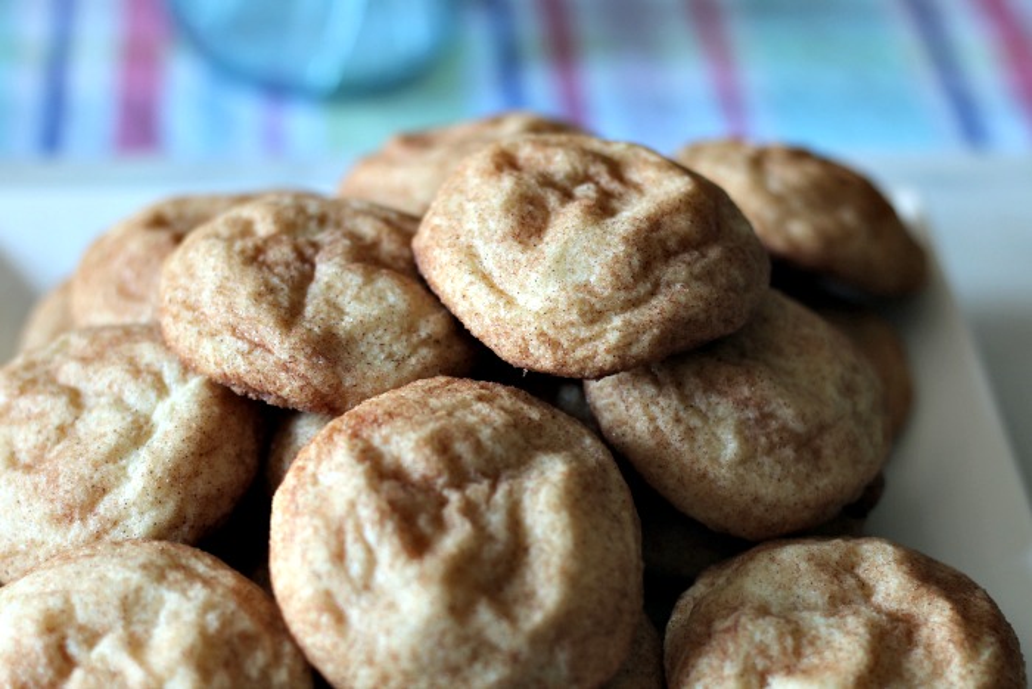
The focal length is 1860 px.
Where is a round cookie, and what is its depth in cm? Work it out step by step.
Position in the image: (587, 255)
Edges: (416, 235), (767, 276)
Apparent span = sqrt((767 - 416)**2 + (276 - 235)**2) = 353 px
Real span ~ 6.8 cm
Depth = focal length * real span / apparent span = 1860 * 6.8 / 353 = 35.8 cm
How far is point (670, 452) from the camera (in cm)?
36.2
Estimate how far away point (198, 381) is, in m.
0.368
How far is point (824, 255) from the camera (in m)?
0.429
